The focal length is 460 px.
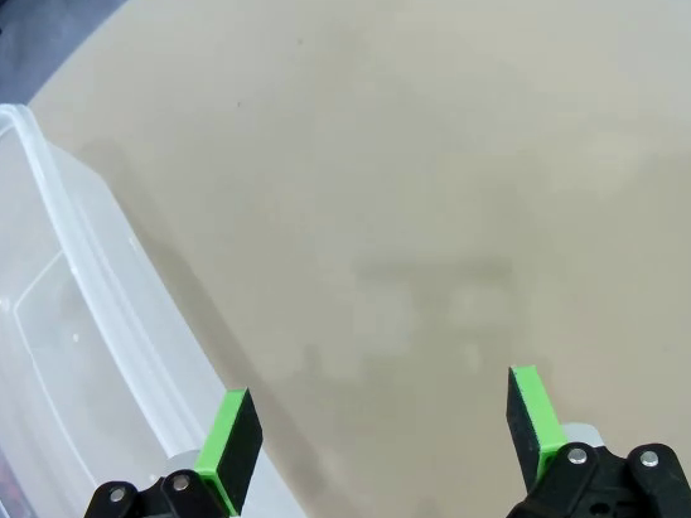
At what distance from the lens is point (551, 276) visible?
0.234 m

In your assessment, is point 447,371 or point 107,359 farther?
point 107,359

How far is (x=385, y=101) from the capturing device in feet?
0.861

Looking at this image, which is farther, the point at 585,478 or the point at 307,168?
the point at 307,168

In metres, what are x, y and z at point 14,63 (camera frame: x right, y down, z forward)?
(-1.164, -0.694, 1.206)

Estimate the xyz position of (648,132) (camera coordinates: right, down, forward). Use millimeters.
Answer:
(186, -77, 230)

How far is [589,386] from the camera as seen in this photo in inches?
8.76

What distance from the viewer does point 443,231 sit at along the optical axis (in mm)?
248

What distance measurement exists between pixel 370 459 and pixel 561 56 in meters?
0.268

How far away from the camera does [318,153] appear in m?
0.266

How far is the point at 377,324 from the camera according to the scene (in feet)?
0.815

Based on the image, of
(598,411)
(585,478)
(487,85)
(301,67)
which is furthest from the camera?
(301,67)

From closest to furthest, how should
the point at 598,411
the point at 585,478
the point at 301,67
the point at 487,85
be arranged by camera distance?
1. the point at 585,478
2. the point at 598,411
3. the point at 487,85
4. the point at 301,67

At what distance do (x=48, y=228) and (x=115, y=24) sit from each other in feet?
0.583

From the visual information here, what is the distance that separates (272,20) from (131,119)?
12.3 cm

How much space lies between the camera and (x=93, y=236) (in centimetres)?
20.1

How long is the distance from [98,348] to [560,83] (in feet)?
1.137

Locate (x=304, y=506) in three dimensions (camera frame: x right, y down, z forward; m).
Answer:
(-0.024, 0.146, 0.243)

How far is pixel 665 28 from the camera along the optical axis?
0.760ft

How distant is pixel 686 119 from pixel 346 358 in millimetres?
262

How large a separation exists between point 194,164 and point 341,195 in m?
0.100

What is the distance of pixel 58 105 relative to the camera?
1.036ft

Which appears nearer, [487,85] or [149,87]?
[487,85]
